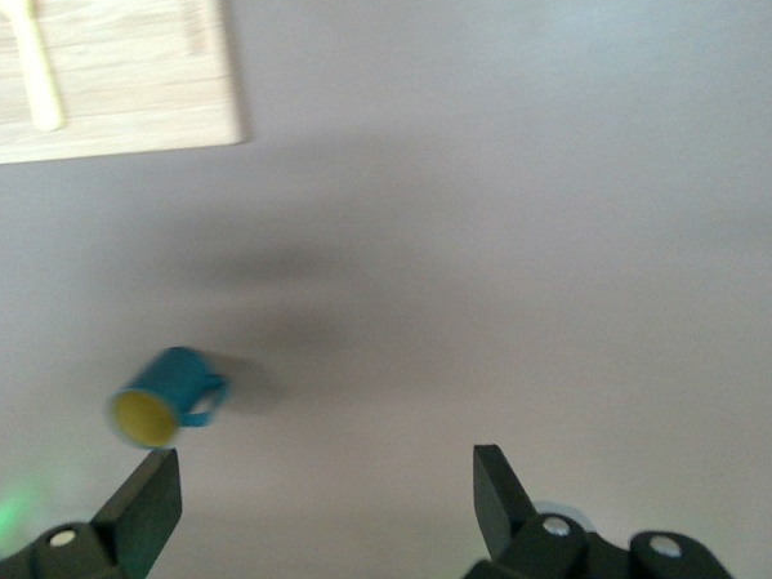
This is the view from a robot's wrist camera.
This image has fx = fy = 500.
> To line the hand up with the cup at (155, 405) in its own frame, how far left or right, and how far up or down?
Left by 21.1 centimetres; down by 12.9 centimetres.
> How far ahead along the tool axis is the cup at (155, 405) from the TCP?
Approximately 36.5 centimetres.
